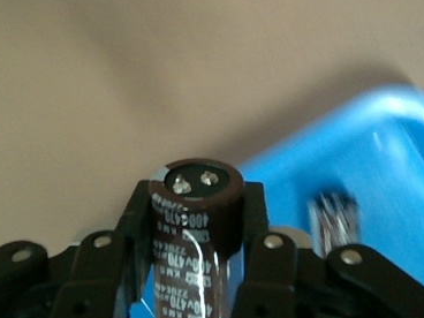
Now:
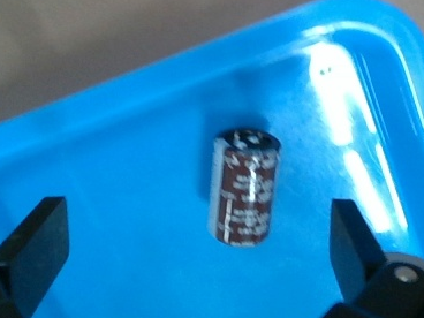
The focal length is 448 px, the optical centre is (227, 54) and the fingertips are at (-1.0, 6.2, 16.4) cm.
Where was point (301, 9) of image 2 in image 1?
[352, 102]
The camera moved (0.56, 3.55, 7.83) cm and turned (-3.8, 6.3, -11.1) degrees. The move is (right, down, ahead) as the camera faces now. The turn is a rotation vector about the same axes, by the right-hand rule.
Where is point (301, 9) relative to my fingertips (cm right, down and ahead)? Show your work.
Match in image 1: (352, 102)
Lens distortion: small
With the camera's turn undone = (352, 102) rotated by (3.8, -6.3, 11.1) degrees = (292, 89)
Disparity in y = 89 − 9 = 80 px
Pixels from centre = 89 − 54 = 35 px
Depth = (focal length × move down − pixels from centre × move ahead) ÷ disparity = (448 × 3.55 − 35 × 7.83) ÷ 80 = (1590.4 − 274.05) ÷ 80 = 1316.35 ÷ 80 = 16.5 cm
Right of the camera = (x − centre x) × depth ÷ focal length = (301 − 227) × 16.5 ÷ 448 = 2.7 cm
Down from the camera = (y − centre y) × depth ÷ focal length = (9 − 54) × 16.5 ÷ 448 = -1.7 cm
Offset = (right, down, depth) − fingertips = (2.7, -1.7, 16.5) − (-1.0, 6.2, 16.4) = (3.7, -7.9, 0.1) cm
Between the fingers? no
